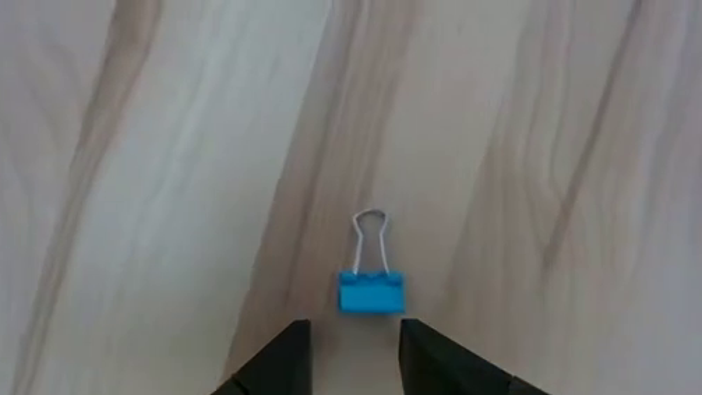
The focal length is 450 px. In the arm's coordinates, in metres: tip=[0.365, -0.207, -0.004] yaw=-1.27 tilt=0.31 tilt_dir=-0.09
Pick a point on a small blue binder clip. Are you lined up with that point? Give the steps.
Small blue binder clip: pixel (371, 292)
Spot straight below the gripper: (349, 332)
Error right in the picture ≈ 0.005 m
Error up in the picture ≈ 0.010 m
Picture right, in the arm's axes = (cos(yaw), sin(yaw)) = (cos(-1.27), sin(-1.27)) = (0.296, -0.955)
Picture up, in the arm's axes = (-sin(yaw), cos(yaw)) = (0.955, 0.296)
Move = error right × picture right + error up × picture up = 0.005 × (0.296, -0.955) + 0.010 × (0.955, 0.296) = (0.011, -0.002) m
Goal = tip + move = (0.365, -0.207) + (0.011, -0.002) = (0.376, -0.209) m
Length of the move = √(0.011² + (-0.002)²) = 0.011 m
Lined up (within 0.02 m)? 0.011 < 0.02, so yes
